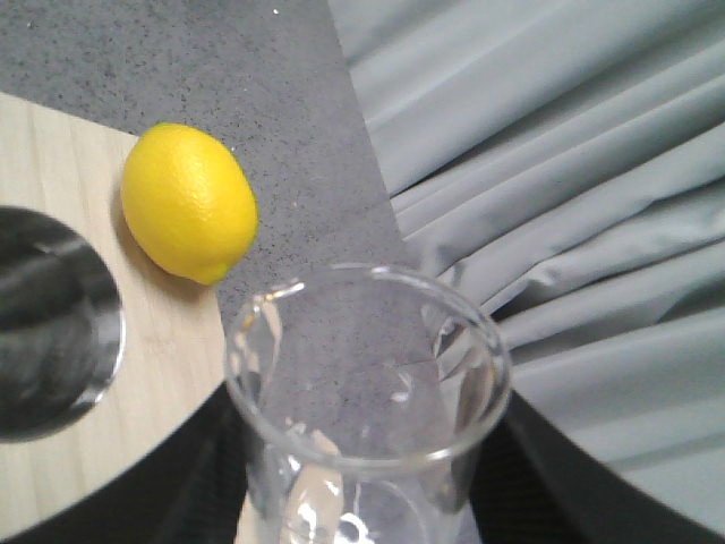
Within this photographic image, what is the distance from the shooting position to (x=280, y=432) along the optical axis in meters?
0.08

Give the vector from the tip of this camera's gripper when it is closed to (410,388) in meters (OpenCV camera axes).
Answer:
(0.010, -0.002, 0.014)

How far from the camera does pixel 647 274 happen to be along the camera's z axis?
499 mm

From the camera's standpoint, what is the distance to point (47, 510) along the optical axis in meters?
0.22

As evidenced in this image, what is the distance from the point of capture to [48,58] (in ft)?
1.09

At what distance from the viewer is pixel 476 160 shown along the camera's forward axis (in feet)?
2.08

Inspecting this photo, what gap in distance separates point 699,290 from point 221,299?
40.1 centimetres

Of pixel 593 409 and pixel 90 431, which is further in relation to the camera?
pixel 593 409

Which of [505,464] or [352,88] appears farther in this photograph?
[352,88]

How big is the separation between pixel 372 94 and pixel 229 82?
268 millimetres

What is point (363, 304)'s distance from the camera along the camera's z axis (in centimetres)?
12.4

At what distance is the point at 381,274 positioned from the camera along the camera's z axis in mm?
119

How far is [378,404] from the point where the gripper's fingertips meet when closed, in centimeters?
2.0

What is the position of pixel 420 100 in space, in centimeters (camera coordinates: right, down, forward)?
(6.5, -19.0, 66.1)

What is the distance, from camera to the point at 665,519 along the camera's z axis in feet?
0.21

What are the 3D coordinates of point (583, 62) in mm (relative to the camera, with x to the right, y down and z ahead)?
(220, -200, 567)

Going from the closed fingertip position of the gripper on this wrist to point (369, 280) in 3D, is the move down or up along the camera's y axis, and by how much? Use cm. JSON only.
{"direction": "up", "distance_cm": 2.7}

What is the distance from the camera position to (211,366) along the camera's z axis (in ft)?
1.04

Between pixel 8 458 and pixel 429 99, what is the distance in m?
0.56

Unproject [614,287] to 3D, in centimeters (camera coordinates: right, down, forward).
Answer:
(22.8, 2.5, 51.2)

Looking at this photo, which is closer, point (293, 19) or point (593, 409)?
point (593, 409)

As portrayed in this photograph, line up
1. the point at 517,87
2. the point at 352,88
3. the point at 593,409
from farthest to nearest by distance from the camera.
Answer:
the point at 352,88, the point at 517,87, the point at 593,409

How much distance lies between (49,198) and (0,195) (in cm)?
2.2

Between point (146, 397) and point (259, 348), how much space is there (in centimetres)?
18.9

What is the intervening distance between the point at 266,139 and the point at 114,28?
0.15 meters

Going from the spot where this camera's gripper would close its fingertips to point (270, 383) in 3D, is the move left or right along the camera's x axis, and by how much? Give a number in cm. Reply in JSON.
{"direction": "left", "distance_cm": 2.2}

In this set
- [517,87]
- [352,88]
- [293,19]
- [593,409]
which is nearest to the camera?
[593,409]
